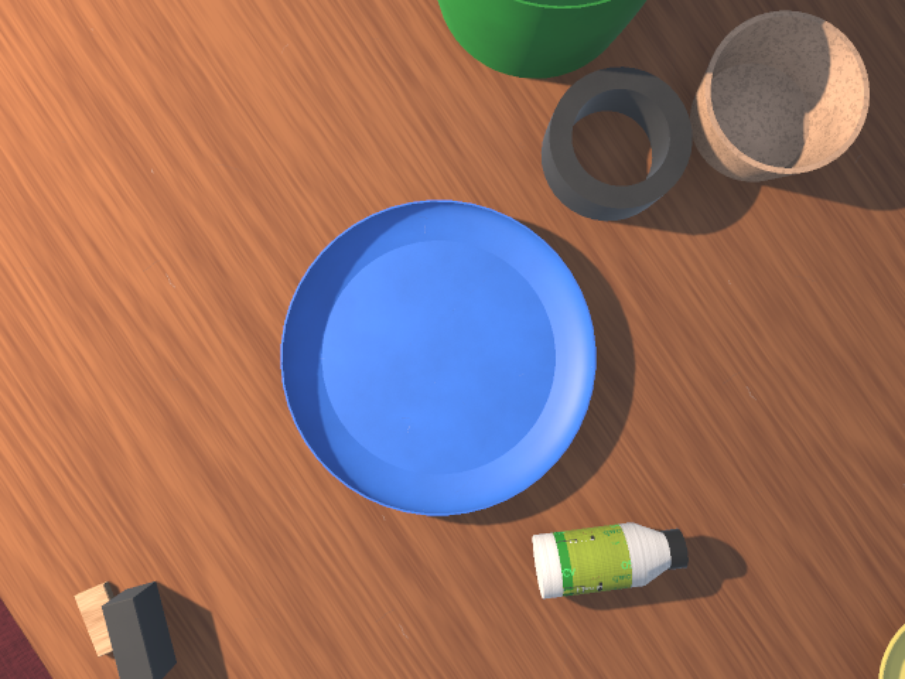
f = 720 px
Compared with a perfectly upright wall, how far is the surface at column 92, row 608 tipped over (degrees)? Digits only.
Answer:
90
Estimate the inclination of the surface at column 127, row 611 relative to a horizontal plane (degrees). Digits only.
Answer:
1
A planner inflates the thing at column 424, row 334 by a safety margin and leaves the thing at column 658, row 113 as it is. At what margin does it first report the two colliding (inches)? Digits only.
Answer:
1.6
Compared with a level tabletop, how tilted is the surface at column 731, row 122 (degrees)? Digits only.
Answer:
0
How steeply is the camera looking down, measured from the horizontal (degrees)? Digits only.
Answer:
88
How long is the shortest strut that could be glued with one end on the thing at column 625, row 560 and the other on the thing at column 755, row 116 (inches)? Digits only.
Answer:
11.1
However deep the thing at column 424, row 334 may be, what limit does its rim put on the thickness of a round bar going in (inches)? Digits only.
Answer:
9.7
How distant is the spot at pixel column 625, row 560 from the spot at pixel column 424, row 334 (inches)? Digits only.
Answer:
9.3
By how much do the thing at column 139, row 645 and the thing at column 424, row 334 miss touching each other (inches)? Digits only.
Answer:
6.7
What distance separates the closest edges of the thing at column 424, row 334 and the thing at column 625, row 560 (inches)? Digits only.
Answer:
1.4
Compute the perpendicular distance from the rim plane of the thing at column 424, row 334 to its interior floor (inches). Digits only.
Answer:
0.9
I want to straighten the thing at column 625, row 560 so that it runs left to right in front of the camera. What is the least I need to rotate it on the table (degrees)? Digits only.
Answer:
7
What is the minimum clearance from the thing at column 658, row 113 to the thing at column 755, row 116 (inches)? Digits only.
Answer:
0.4
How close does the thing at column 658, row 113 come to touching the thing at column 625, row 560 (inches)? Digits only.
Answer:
9.7
